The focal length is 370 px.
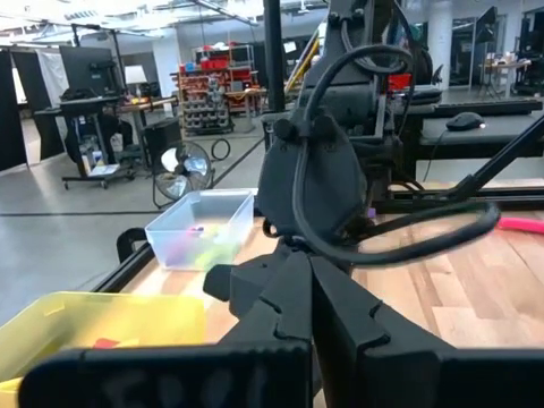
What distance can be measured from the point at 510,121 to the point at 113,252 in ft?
7.850

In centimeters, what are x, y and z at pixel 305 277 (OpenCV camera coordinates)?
(0.8, 1.8, 8.9)

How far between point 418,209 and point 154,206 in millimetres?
2929

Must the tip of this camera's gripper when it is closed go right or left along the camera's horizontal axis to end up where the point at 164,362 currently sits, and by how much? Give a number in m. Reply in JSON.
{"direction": "left", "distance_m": 0.023}

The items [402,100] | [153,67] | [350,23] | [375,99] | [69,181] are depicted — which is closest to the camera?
[375,99]

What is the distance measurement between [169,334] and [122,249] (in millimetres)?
287

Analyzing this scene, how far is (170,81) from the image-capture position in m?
4.971

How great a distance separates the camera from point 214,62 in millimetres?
4871

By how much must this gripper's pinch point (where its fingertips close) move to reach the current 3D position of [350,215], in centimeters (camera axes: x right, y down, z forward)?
(3.4, -1.3, 10.5)

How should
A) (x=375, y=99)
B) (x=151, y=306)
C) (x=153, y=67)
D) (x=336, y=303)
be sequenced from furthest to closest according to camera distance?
(x=153, y=67) → (x=151, y=306) → (x=375, y=99) → (x=336, y=303)

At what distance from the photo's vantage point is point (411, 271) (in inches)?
18.89

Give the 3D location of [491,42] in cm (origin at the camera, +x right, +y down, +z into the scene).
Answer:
(243.9, -179.6, 400.4)

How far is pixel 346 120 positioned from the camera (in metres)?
0.292

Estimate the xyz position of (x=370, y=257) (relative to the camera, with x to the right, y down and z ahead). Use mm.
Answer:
(53, 29, 195)

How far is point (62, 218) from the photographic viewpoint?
3.264 m

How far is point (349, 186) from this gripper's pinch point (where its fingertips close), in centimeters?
11.3

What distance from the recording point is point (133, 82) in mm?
4345

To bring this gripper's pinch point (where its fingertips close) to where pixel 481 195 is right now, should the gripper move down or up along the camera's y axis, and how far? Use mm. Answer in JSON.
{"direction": "up", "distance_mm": 35}

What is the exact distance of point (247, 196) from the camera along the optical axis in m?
0.667

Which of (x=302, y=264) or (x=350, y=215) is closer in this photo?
(x=302, y=264)

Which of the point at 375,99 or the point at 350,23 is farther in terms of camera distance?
the point at 350,23

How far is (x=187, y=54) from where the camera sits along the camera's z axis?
489.9 cm

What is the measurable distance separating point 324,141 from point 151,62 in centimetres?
523.9

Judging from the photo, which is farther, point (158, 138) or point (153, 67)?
point (153, 67)

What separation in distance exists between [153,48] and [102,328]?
5.127m

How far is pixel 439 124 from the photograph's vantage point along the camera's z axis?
3.439 ft

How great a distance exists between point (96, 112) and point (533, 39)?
4827 millimetres
